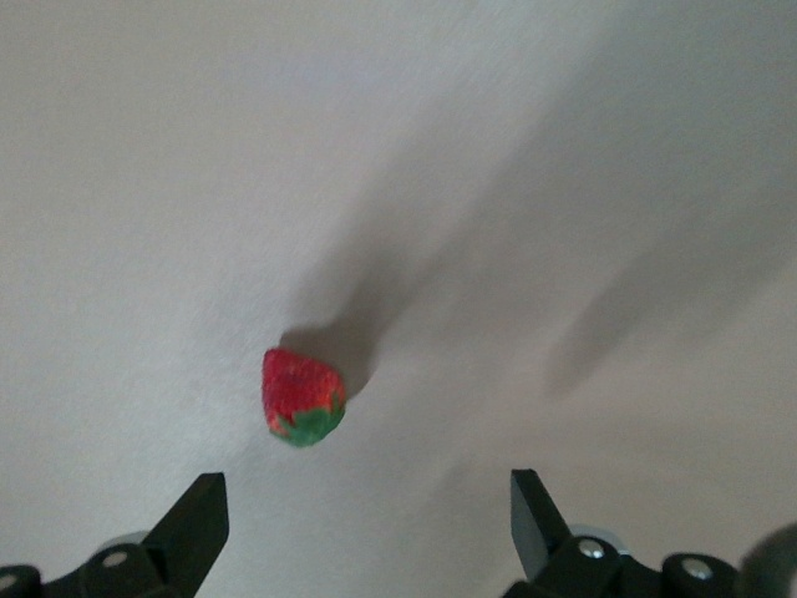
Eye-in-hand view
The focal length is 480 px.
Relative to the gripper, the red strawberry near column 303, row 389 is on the left.
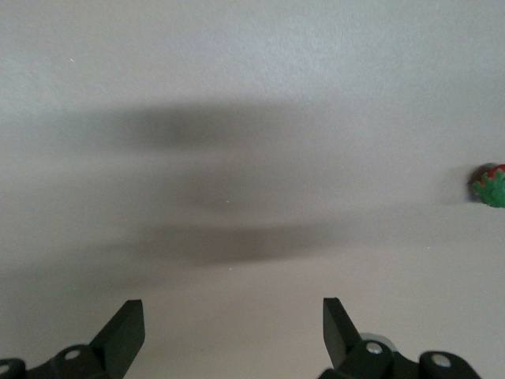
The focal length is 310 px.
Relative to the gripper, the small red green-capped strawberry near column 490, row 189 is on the right.
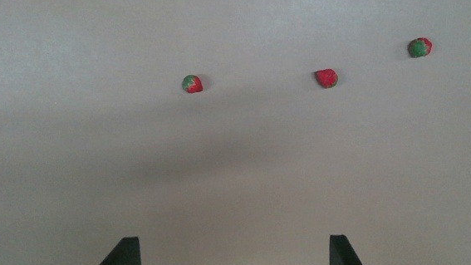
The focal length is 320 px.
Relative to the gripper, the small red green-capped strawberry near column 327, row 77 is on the right.
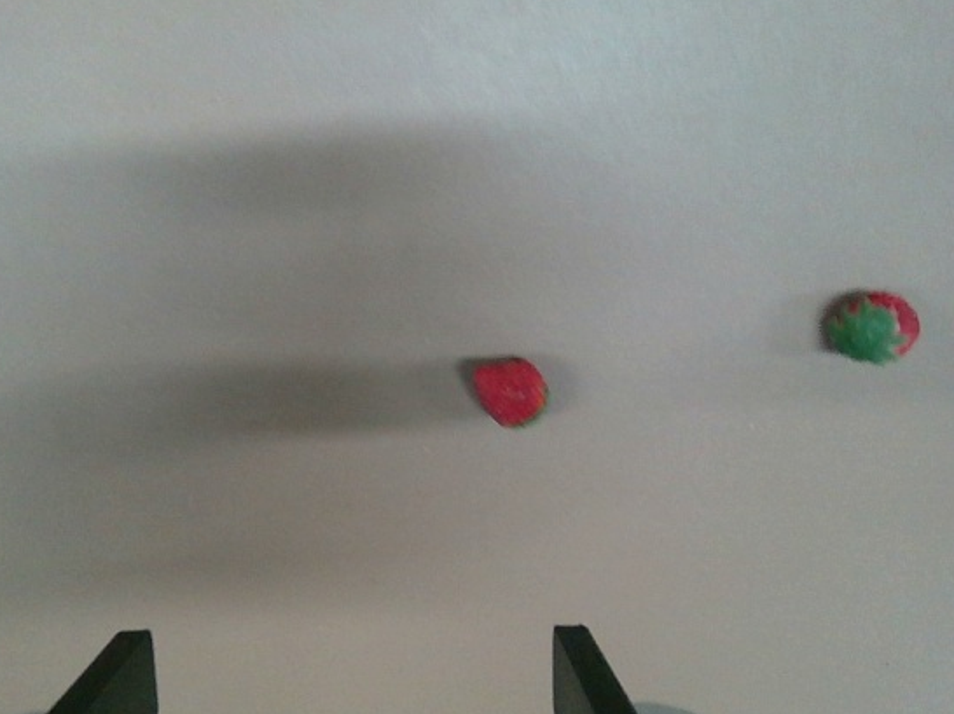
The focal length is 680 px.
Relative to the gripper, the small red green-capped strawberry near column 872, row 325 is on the right.
